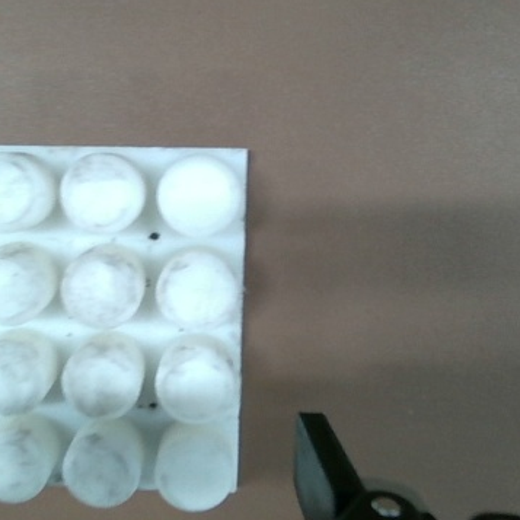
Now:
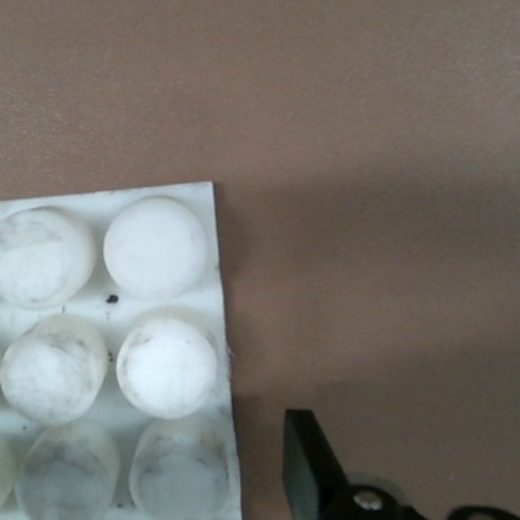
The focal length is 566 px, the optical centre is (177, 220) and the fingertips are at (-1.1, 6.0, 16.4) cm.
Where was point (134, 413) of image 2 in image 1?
[164, 329]
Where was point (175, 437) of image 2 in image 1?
[197, 348]
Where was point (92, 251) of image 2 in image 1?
[144, 194]
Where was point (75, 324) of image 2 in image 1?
[123, 251]
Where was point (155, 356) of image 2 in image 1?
[189, 279]
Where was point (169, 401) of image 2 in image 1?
[197, 316]
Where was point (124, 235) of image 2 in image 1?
[176, 180]
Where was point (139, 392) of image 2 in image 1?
[173, 307]
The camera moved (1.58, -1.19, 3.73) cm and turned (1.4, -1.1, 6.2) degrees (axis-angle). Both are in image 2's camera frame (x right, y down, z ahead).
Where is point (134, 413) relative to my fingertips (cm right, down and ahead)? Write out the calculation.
In image 1: (164, 329)
Lens distortion: small
With the camera's turn undone = (164, 329) rotated by (-1.4, 1.1, -6.2) degrees = (187, 344)
Parallax in y = 344 - 413 = -69 px
Pixels from centre = 344 - 220 = 124 px
Depth = (focal length * move down - pixels from centre * move ahead) / parallax = (566 * (-1.19) - 124 * 3.73) / (-69) = (-673.54 - 462.52) / (-69) = -1136.06 / (-69) = 16.5 cm
Right of the camera = (x - centre x) * depth / focal length = (134 - 177) * 16.5 / 566 = -1.3 cm
Down from the camera = (y - centre y) * depth / focal length = (413 - 220) * 16.5 / 566 = 5.6 cm
From the fingertips = (right, down, depth) - fingertips = (-1.3, 5.6, 16.5) - (-1.1, 6.0, 16.4) = (-0.2, -0.4, 0.1) cm
Between the fingers? yes
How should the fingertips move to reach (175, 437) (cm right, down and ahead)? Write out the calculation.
In image 1: (197, 348)
Lens distortion: small
With the camera's turn undone = (197, 348) rotated by (-1.4, 1.1, -6.2) degrees = (223, 359)
Parallax in y = 359 - 437 = -78 px
Pixels from centre = 359 - 220 = 139 px
Depth = (focal length * move down - pixels from centre * move ahead) / parallax = (566 * (-1.19) - 139 * 3.73) / (-78) = (-673.54 - 518.47) / (-78) = -1192.01 / (-78) = 15.3 cm
Right of the camera = (x - centre x) * depth / focal length = (175 - 177) * 15.3 / 566 = -0.1 cm
Down from the camera = (y - centre y) * depth / focal length = (437 - 220) * 15.3 / 566 = 5.9 cm
From the fingertips = (right, down, depth) - fingertips = (-0.1, 5.9, 15.3) - (-1.1, 6.0, 16.4) = (1.0, -0.1, -1.1) cm
Between the fingers? yes
